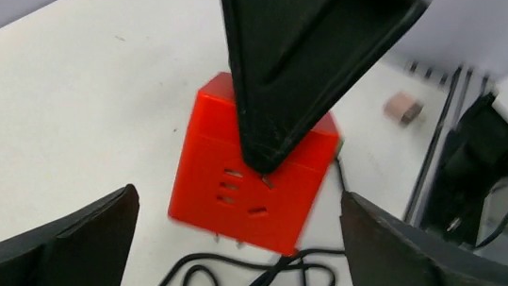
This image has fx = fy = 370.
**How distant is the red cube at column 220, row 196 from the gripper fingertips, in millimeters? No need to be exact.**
9

